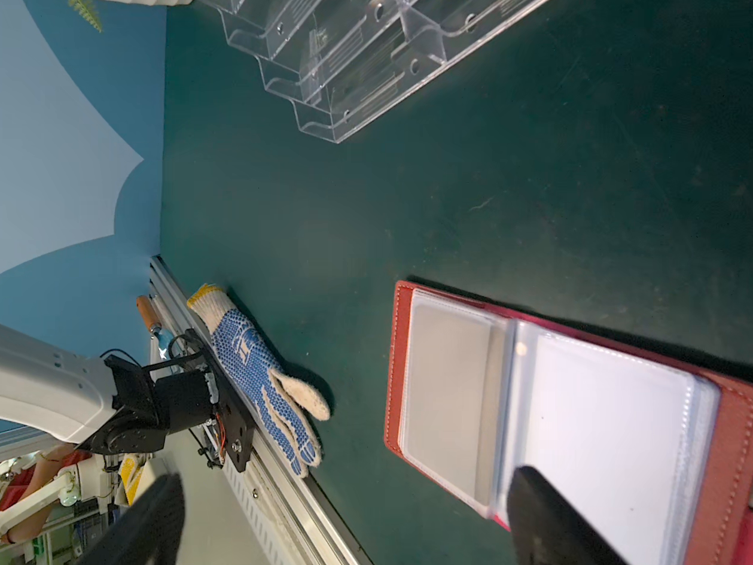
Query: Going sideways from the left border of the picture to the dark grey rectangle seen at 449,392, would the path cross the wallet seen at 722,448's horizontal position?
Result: no
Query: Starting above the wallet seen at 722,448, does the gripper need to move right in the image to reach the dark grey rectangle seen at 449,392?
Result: no
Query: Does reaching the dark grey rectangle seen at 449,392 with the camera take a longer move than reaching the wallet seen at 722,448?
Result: yes
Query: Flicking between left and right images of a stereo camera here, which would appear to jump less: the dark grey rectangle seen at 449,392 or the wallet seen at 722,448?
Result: the dark grey rectangle
